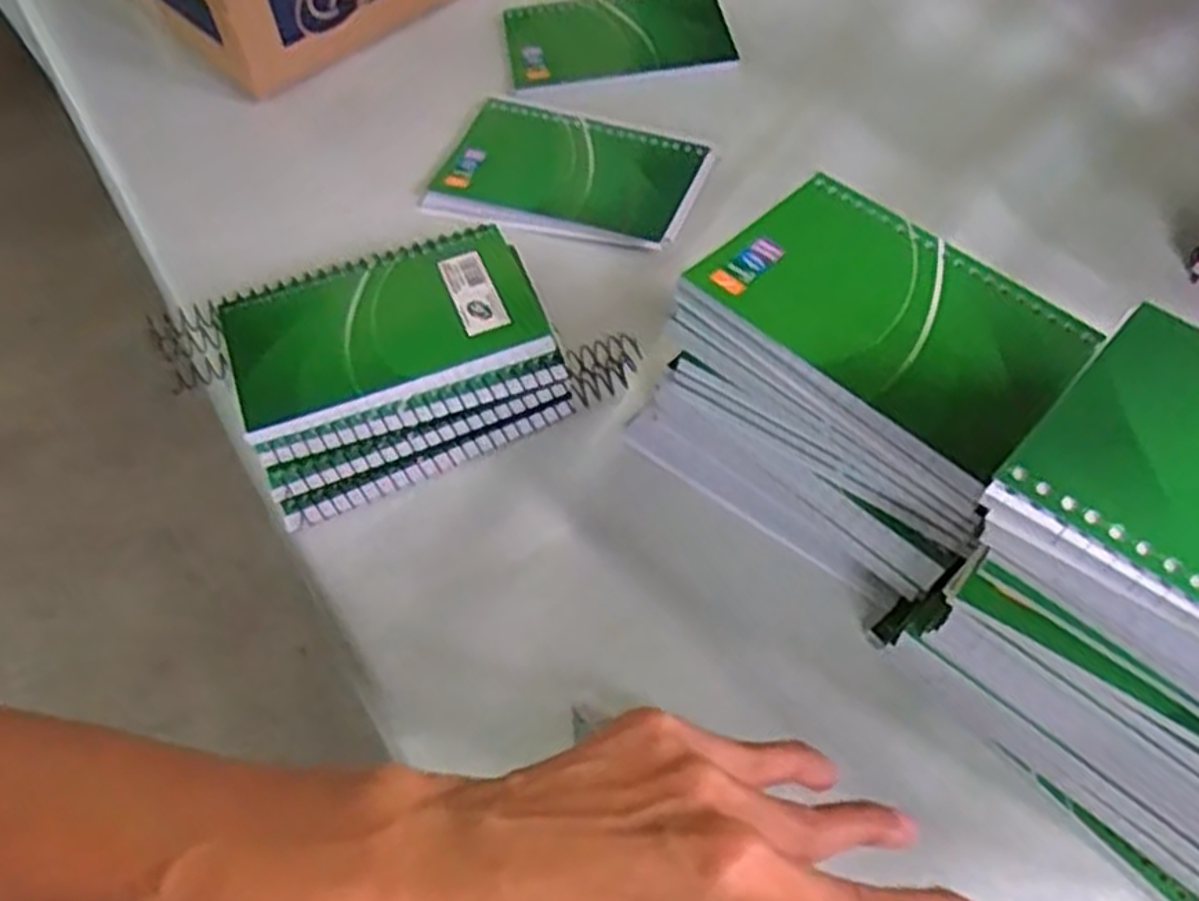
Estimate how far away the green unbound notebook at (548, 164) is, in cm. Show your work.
Opposite edges: (447, 152), (695, 198)
Actual size: about 13.1 cm
Size in the image = sqrt((695 - 447)^2 + (198 - 152)^2) = 252 px
Focal length: about 1000 px
Depth = focal length * actual size / size in the image = 1000 * 13.1 / 252 = 52.0 cm
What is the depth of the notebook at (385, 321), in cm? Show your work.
Opposite edges: (233, 375), (530, 280)
Actual size: about 13.5 cm
Size in the image = sqrt((530 - 233)^2 + (375 - 280)^2) = 312 px
Depth = focal length * actual size / size in the image = 1000 * 13.5 / 312 = 43.3 cm
